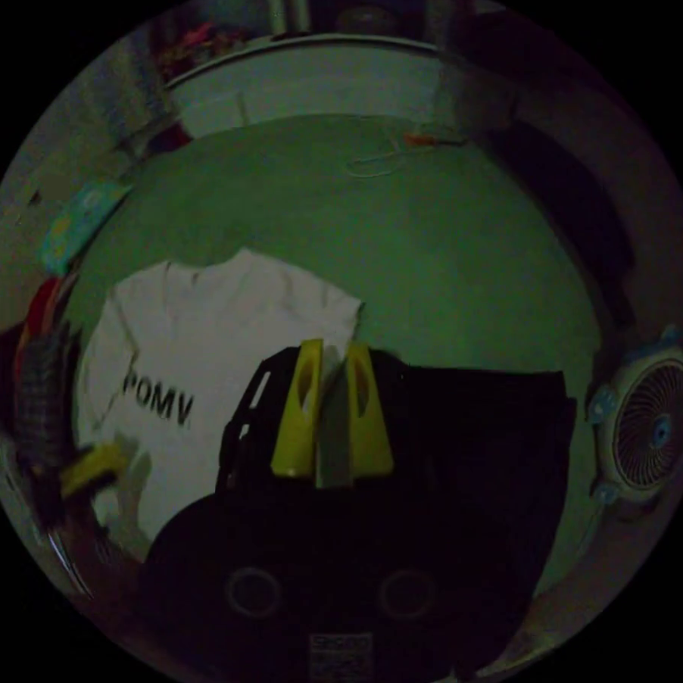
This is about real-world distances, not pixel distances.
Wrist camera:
What's the as-the-crow-flies distance from the point at (177, 352) to the point at (199, 299)?
=> 0.093 meters.
What distance is the point at (194, 185) from the camera at?
=> 0.465 meters.
The point at (230, 247) is how far from the camera?
=> 0.338 meters.
distance from camera to the point at (177, 352)?
=> 0.271 meters.
